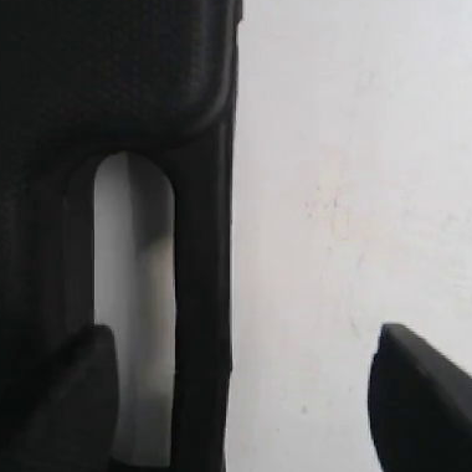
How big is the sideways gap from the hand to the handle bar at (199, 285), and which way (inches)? 0.4 in left, more or less.
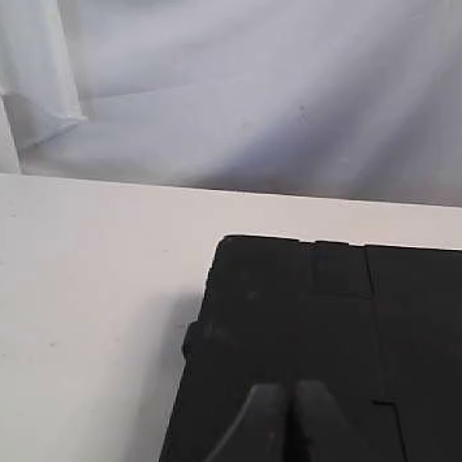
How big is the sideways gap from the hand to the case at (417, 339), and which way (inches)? 2.8 in right, more or less.
